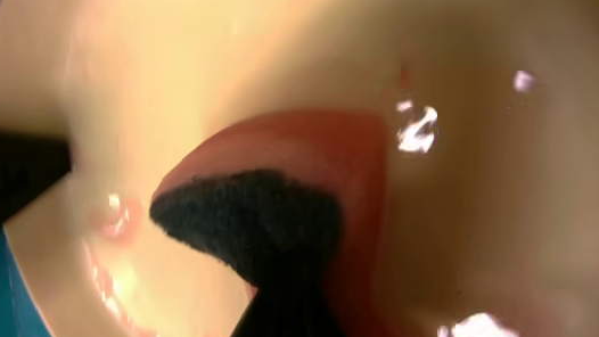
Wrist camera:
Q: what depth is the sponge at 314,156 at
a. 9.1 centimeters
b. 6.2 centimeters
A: a
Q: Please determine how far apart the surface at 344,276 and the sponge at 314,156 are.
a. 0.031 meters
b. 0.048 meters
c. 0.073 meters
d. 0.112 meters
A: a
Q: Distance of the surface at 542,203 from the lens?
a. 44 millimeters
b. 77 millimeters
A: b
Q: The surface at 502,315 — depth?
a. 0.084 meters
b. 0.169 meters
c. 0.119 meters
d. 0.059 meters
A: a
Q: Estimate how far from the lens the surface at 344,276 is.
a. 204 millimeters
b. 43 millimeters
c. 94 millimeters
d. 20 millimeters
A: c
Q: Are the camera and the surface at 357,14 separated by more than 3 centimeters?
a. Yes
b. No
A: a
